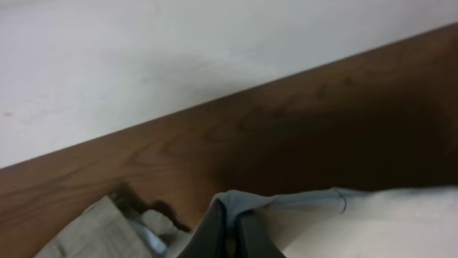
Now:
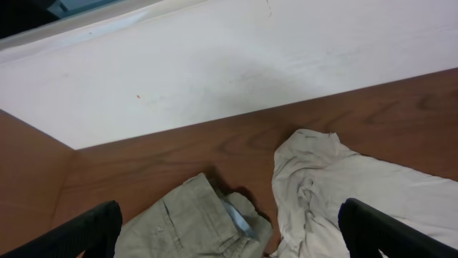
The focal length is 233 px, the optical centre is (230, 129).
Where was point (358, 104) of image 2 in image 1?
[268, 98]
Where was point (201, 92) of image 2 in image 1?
[97, 100]
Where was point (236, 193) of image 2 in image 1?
[150, 211]
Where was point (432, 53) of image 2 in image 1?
[323, 46]
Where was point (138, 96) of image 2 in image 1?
[8, 113]
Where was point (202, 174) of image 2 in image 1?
[106, 198]
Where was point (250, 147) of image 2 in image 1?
[164, 155]
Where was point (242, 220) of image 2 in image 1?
[158, 240]
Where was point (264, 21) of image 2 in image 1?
[153, 17]
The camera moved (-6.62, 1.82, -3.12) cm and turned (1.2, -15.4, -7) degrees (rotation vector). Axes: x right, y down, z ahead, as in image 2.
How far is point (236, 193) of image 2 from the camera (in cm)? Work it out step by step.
In image 1: (150, 211)
Lens distortion: small
With the camera's turn undone = (150, 211) rotated by (-1.2, 15.4, 7) degrees = (206, 205)
Parallax in x = 206 − 236 = -30 px
Pixels from centre = 206 − 230 = -24 px
Depth = (focal length × move right − pixels from centre × move ahead) / parallax = (233 × (-6.62) − (-24) × (-3.12)) / (-30) = (-1542.46 − 74.88) / (-30) = -1617.34 / (-30) = 53.9 cm
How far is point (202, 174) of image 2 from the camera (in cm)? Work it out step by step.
In image 1: (106, 198)
Lens distortion: small
With the camera's turn undone = (106, 198) rotated by (-1.2, 15.4, 7) degrees = (170, 186)
Parallax in x = 170 − 202 = -32 px
Pixels from centre = 170 − 230 = -60 px
Depth = (focal length × move right − pixels from centre × move ahead) / parallax = (233 × (-6.62) − (-60) × (-3.12)) / (-32) = (-1542.46 − 187.2) / (-32) = -1729.66 / (-32) = 54.1 cm
